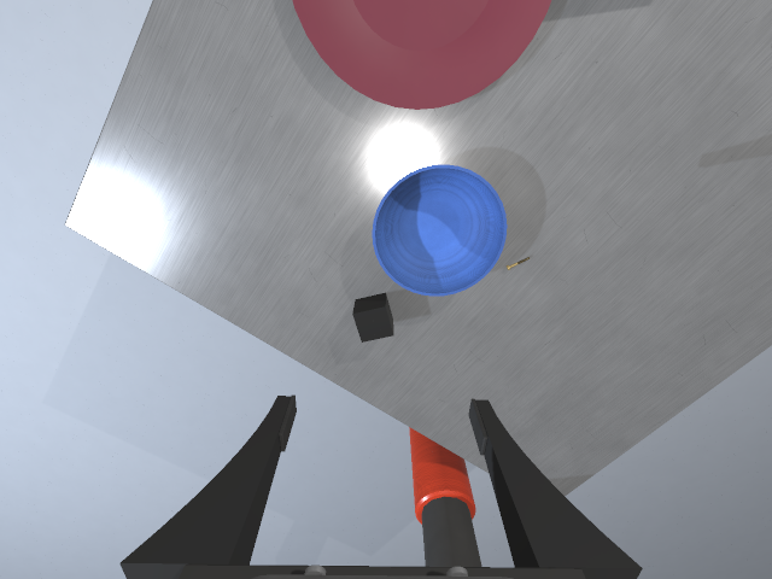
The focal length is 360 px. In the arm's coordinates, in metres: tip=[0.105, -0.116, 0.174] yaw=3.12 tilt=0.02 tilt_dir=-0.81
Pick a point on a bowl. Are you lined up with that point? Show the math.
Bowl: at (439, 230)
Spot straight below the gripper: (386, 249)
Offset right in the picture ≈ 0.056 m
Offset up in the picture ≈ 0.017 m
Picture right, in the arm's axes = (cos(yaw), sin(yaw)) = (cos(3.12), sin(3.12)) = (-1.000, 0.022)
Picture up, in the arm's axes = (-sin(yaw), cos(yaw)) = (-0.022, -1.000)
Move = offset right × picture right + offset up × picture up = 0.056 × (-1.000, 0.022) + 0.017 × (-0.022, -1.000) = (-0.056, -0.016) m
New position = tip + move = (0.105, -0.116) + (-0.056, -0.016) = (0.049, -0.132) m
Distance to move = √((-0.056)² + (-0.016)²) = 0.058 m
Lined up (within 0.02 m)? 0.058 ≥ 0.02, so no
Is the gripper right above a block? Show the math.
Block: at (373, 317)
Spot straight below the gripper: (386, 249)
Offset right in the picture ≈ -0.011 m
Offset up in the picture ≈ -0.071 m
Picture right, in the arm's axes = (cos(yaw), sin(yaw)) = (cos(3.12), sin(3.12)) = (-1.000, 0.022)
Picture up, in the arm's axes = (-sin(yaw), cos(yaw)) = (-0.022, -1.000)
Move = offset right × picture right + offset up × picture up = -0.011 × (-1.000, 0.022) + (-0.071) × (-0.022, -1.000) = (0.013, 0.071) m
New position = tip + move = (0.105, -0.116) + (0.013, 0.071) = (0.118, -0.045) m
Distance to move = √(0.013² + 0.071²) = 0.072 m
Lined up (within 0.02 m)? 0.072 ≥ 0.02, so no
